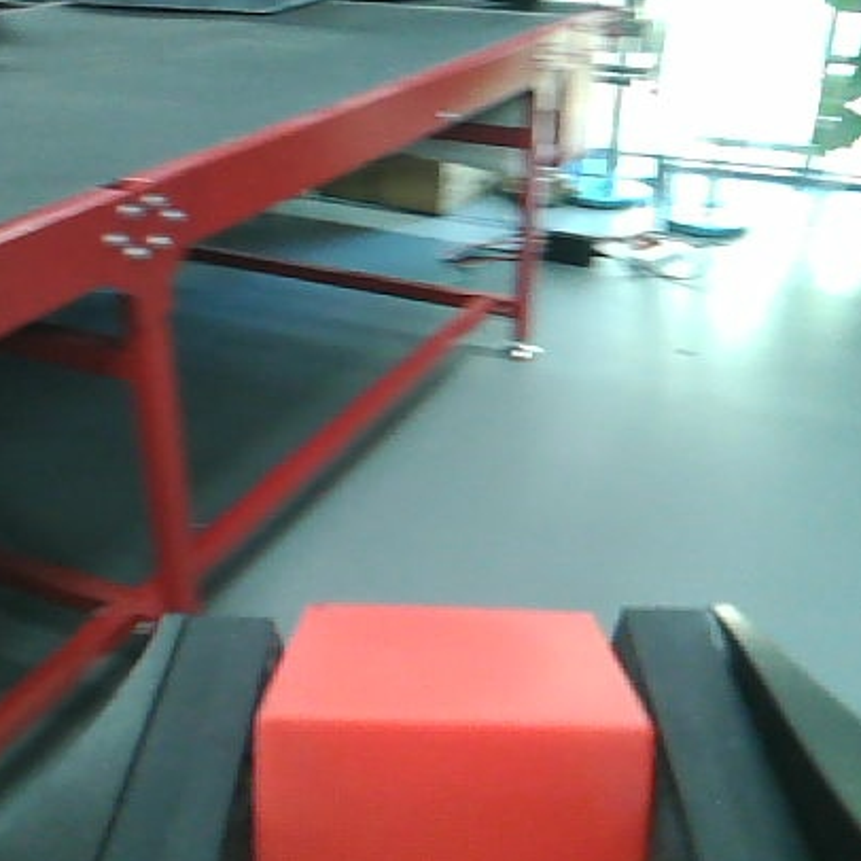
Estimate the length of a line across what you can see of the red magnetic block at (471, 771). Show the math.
Real size ≈ 3.4 cm
Endpoints: (257, 771), (652, 771)
Size in pixels = 652 - 257 = 395 px
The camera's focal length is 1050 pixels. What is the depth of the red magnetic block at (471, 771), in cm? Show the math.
Depth = focal length · real size / size in pixels = 1050 · 3.4 / 395 = 9.0 cm
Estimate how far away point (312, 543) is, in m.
1.941
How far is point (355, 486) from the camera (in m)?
2.139
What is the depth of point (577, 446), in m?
2.345
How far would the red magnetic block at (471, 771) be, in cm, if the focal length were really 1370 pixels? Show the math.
Depth = focal length · real size / size in pixels = 1370 · 3.4 / 395 = 11.8 cm
